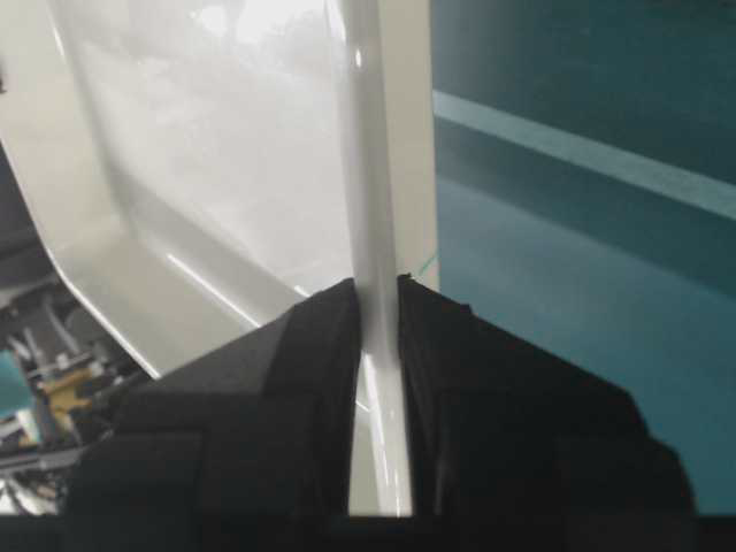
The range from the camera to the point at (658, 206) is ten inches.
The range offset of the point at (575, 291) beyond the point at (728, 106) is three inches.
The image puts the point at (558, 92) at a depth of eleven inches.
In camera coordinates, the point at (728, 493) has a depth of twelve inches.
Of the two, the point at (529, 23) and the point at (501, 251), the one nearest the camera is the point at (529, 23).
